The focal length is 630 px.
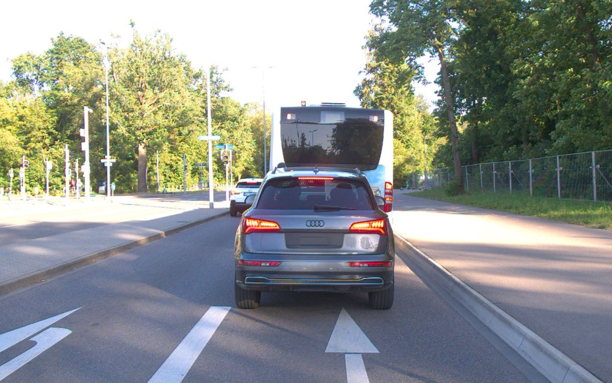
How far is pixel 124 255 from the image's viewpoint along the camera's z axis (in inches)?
505

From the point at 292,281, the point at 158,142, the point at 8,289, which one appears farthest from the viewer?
the point at 158,142

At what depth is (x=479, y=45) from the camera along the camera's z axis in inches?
1691

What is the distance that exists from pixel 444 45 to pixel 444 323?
32.8 m

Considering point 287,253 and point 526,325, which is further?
point 287,253

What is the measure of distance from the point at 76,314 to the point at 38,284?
2.56 meters

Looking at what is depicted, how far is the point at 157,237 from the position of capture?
16.3m

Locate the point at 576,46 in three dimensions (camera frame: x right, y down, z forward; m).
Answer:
(12.18, -6.21, 27.71)

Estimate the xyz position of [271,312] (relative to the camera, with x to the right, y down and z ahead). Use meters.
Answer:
(-0.37, 1.23, 6.82)

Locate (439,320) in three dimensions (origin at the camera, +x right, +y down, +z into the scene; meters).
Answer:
(1.48, 1.36, 6.95)

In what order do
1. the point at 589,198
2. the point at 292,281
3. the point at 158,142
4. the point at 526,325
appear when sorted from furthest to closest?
the point at 158,142 > the point at 589,198 > the point at 292,281 > the point at 526,325

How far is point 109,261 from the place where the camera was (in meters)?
11.9

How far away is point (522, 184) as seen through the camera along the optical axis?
1335 inches

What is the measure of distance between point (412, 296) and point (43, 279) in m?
5.42

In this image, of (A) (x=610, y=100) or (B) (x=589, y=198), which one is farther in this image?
(B) (x=589, y=198)

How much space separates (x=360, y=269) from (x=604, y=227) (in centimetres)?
1078

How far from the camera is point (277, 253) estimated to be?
6.81 metres

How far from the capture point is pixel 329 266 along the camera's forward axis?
22.1ft

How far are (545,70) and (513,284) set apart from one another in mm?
23548

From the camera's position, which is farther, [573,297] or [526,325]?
[573,297]

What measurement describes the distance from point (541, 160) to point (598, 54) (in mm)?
6698

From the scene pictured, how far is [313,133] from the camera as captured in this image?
12578mm

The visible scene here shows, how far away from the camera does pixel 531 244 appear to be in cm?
1223
